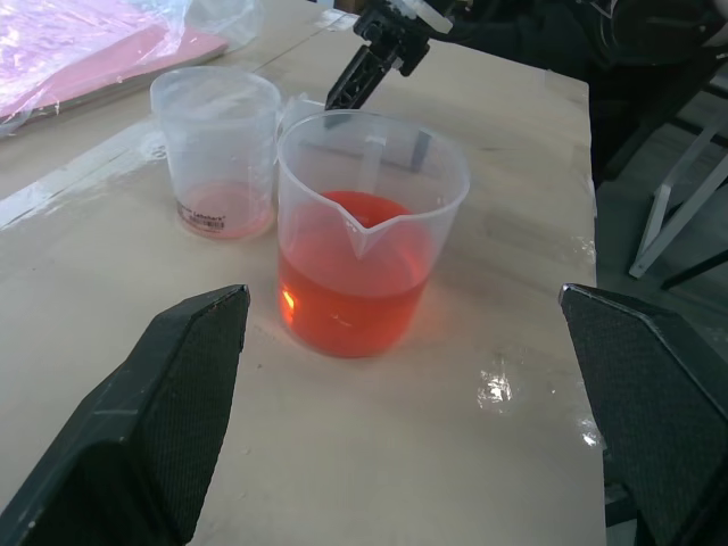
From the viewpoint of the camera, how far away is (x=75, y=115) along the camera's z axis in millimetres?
362

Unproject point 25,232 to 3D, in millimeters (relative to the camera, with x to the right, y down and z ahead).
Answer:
(-203, -26, 265)

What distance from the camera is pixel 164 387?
6.2cm

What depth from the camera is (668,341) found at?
2.69 inches

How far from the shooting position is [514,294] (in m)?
0.288

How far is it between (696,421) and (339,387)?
0.572 ft

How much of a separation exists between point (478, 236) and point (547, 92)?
0.353 meters

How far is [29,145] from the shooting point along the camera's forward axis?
0.325m

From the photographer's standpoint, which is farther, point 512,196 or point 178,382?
point 512,196

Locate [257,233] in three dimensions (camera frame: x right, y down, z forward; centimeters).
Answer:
(-7.0, -2.8, 29.4)

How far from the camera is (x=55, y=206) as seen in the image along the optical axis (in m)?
0.284

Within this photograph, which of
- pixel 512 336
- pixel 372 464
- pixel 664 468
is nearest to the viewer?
pixel 664 468

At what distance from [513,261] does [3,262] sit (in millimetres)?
313

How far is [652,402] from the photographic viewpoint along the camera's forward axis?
2.72 inches

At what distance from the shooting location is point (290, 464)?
19.3cm

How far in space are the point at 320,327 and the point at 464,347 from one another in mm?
82

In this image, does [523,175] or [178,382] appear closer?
[178,382]

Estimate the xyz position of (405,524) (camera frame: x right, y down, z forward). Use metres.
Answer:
(0.017, 0.103, 0.183)

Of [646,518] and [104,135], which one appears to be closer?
[646,518]

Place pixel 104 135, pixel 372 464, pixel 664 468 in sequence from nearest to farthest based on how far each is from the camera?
1. pixel 664 468
2. pixel 372 464
3. pixel 104 135

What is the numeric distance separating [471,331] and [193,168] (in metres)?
0.193

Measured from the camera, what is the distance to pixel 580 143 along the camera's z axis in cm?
47.2

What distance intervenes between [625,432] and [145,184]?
0.323 m
